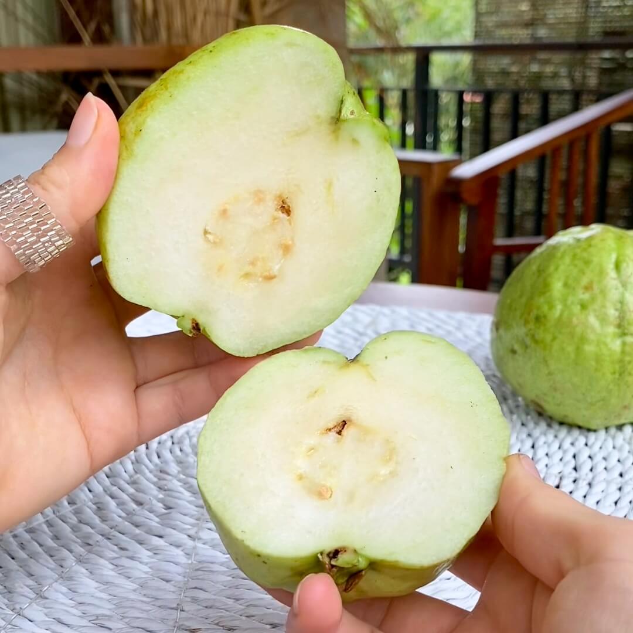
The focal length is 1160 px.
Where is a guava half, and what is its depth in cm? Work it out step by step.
Location: (249, 193)
Edges: (208, 337), (300, 31)
Size in pixels = √((300 − 208)² + (337 − 31)²) = 320 px
True size ≈ 8.7 cm
Distance from the camera = focal length × true size ÷ size in pixels = 1160 × 8.7 ÷ 320 = 31.5 cm
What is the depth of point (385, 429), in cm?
29.5
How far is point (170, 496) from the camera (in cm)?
39.0
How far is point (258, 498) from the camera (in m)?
0.281
